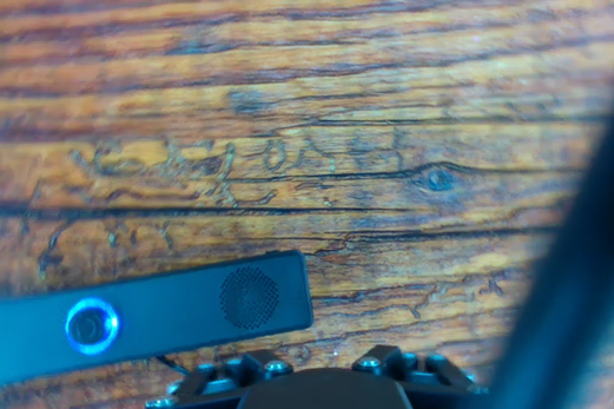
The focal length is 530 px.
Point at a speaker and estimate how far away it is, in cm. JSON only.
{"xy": [154, 316], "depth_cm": 39.0}
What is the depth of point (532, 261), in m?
0.451
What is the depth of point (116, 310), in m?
0.388
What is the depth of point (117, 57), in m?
0.442
